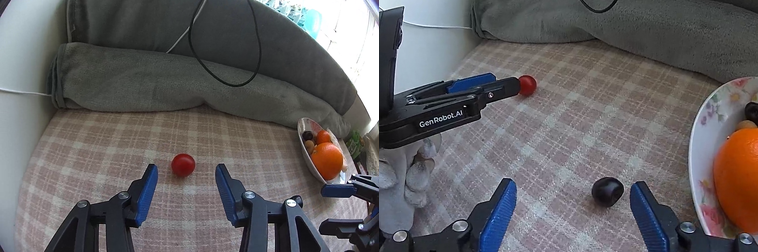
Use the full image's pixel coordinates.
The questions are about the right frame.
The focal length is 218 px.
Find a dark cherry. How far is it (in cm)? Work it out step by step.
Pixel: (606, 191)
Edges: (595, 202), (618, 179)
Apparent span = √((618 - 595)² + (202 - 179)²) = 33 px
Actual span ≈ 2.4 cm
Distance from the camera = focal length × actual span / apparent span = 218 × 2.4 / 33 = 15.9 cm
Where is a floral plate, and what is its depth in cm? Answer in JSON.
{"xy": [703, 124], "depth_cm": 14.8}
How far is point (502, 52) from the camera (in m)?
0.340
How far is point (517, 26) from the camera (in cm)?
32.4
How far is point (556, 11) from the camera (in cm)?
27.2
